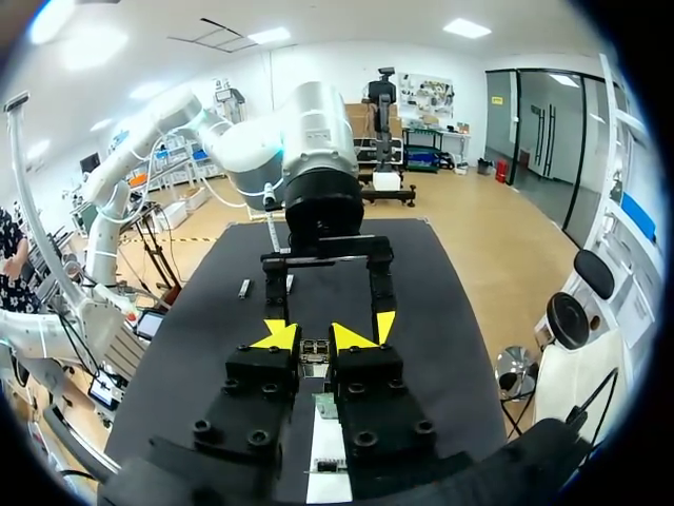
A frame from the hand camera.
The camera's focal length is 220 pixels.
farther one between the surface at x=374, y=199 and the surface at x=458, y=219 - the surface at x=374, y=199
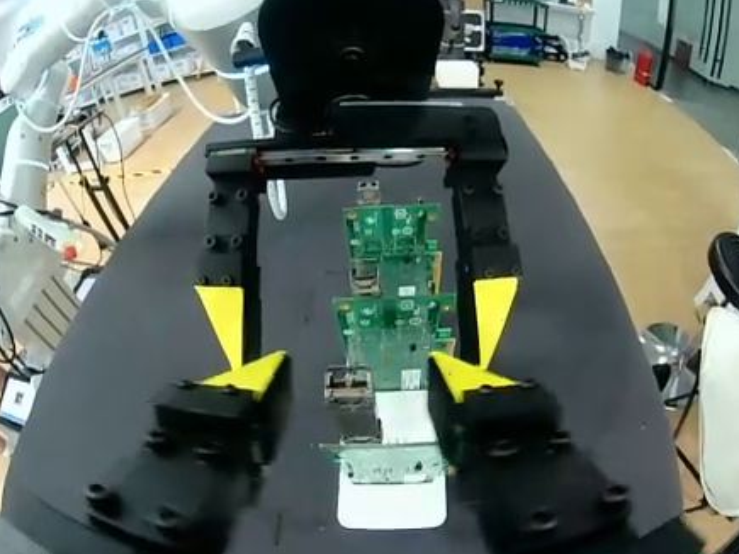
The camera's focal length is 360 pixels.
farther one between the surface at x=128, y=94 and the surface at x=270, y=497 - the surface at x=128, y=94
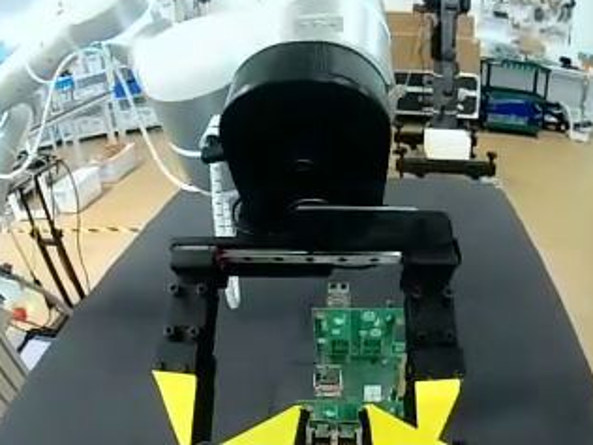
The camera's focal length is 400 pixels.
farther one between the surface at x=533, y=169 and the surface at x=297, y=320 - the surface at x=533, y=169
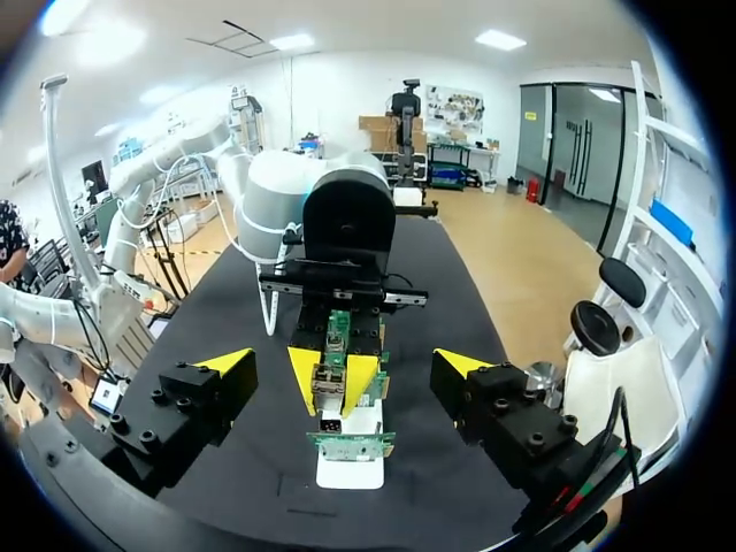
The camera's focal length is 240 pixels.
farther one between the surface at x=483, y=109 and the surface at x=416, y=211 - the surface at x=483, y=109
